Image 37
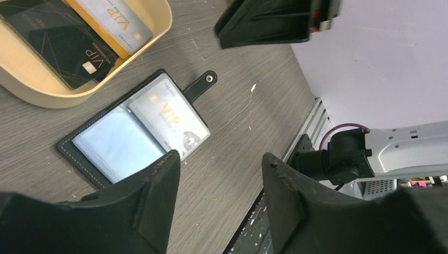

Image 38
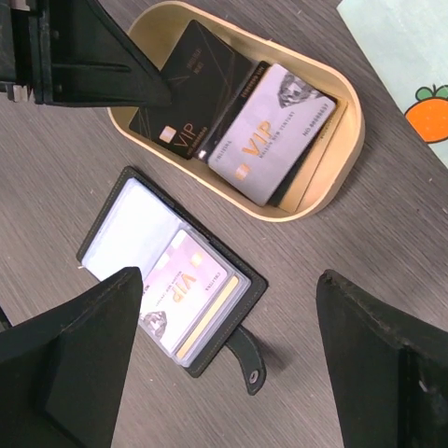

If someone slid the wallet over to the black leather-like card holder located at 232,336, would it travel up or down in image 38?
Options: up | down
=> down
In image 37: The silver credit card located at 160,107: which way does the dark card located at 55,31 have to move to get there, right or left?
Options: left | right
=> right
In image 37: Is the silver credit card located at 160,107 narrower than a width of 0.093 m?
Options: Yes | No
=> Yes
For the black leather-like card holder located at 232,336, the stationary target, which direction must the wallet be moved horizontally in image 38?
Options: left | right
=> right
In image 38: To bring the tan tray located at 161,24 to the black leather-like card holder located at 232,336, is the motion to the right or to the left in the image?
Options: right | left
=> right
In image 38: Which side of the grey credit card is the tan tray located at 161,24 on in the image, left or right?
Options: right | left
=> left
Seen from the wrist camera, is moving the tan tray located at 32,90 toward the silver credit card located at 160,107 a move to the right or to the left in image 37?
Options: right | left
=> right
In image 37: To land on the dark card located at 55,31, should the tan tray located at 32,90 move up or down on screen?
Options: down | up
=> up
